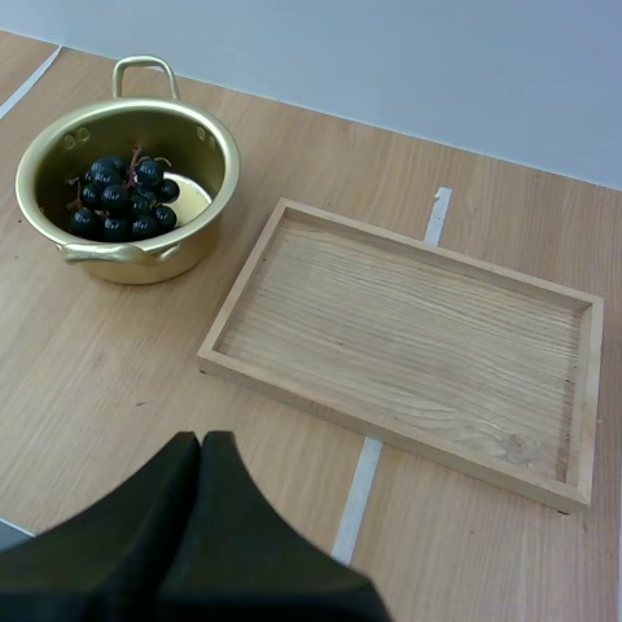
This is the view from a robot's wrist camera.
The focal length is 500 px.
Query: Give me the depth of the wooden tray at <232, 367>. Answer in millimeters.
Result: 346 mm.
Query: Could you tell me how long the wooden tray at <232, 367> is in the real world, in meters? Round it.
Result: 0.26 m or so.
